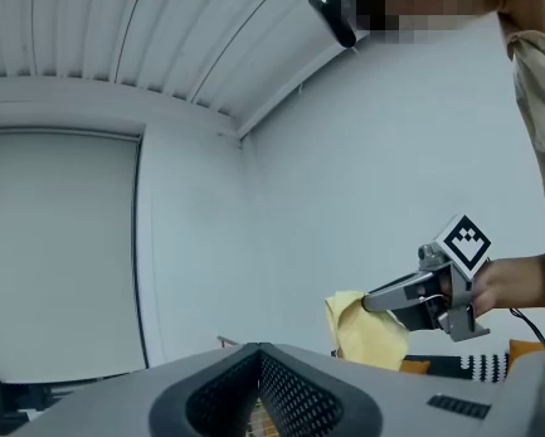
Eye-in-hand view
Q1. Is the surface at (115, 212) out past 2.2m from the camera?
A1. No

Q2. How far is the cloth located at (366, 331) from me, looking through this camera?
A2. Roughly 21.9cm

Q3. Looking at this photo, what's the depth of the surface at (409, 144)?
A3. Roughly 103.6cm

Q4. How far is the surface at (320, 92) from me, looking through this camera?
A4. Roughly 150.7cm

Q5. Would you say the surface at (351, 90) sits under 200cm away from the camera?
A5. Yes

